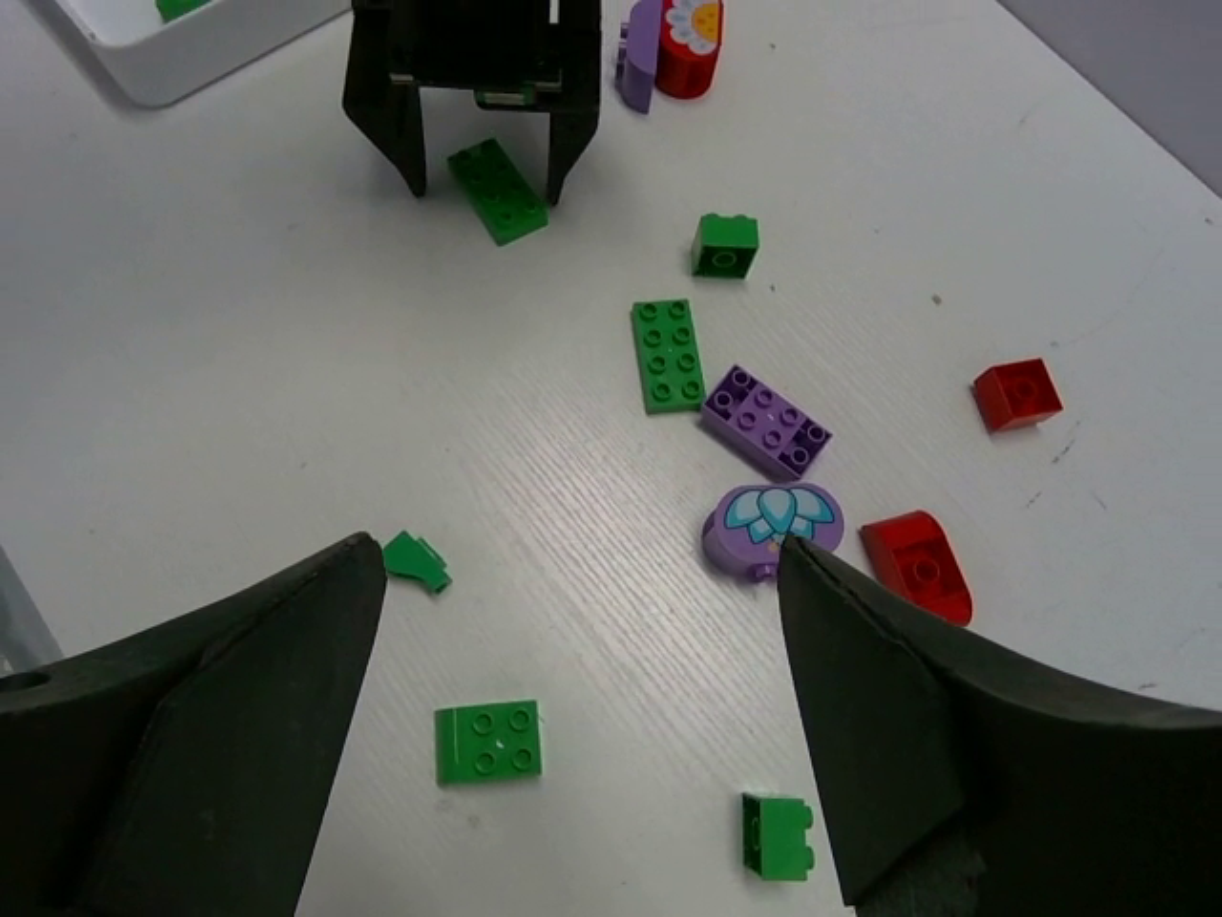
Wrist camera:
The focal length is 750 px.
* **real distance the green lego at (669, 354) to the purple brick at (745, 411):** 5.4 cm.
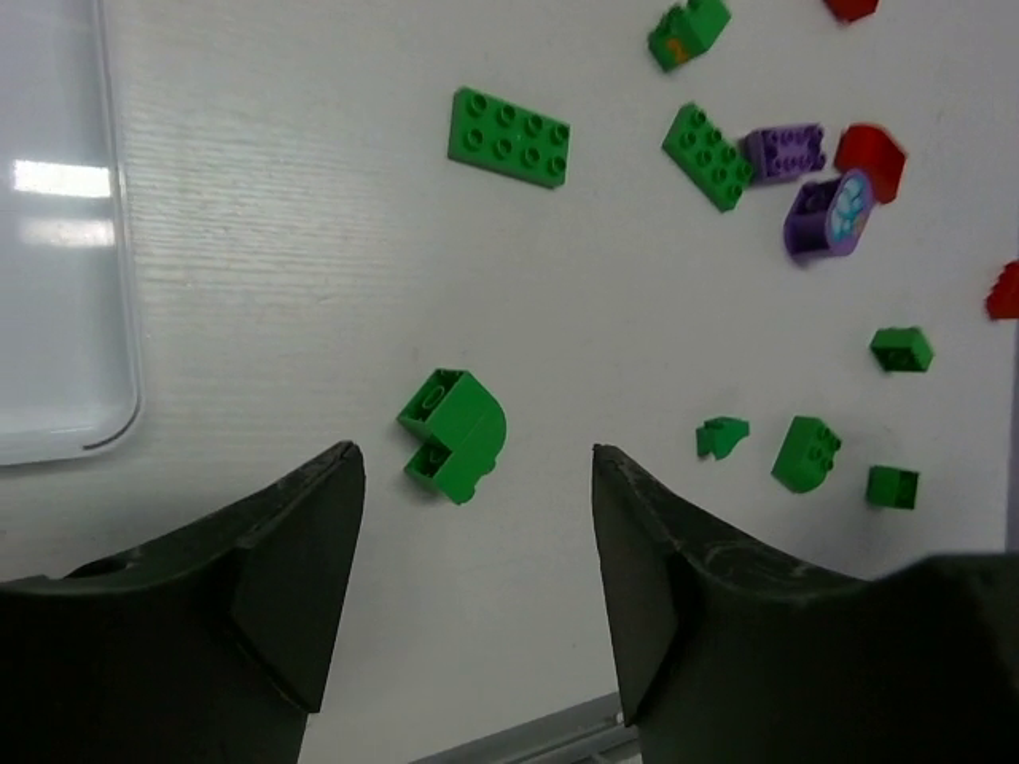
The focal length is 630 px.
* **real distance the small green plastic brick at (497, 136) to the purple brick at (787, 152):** 21.1 cm.
